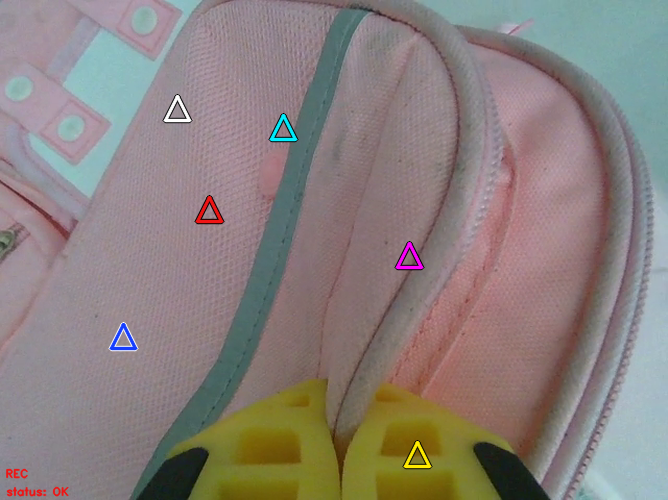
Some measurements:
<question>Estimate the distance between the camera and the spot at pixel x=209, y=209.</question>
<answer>13.4 cm</answer>
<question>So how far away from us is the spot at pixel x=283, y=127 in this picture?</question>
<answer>13.1 cm</answer>
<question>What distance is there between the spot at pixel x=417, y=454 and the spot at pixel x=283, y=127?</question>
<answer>10.1 cm</answer>
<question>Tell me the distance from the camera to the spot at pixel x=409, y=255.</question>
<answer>8.1 cm</answer>
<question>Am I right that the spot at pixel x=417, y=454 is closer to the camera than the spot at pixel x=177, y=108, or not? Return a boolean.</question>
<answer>true</answer>
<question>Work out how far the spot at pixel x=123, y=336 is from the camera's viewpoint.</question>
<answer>13.5 cm</answer>
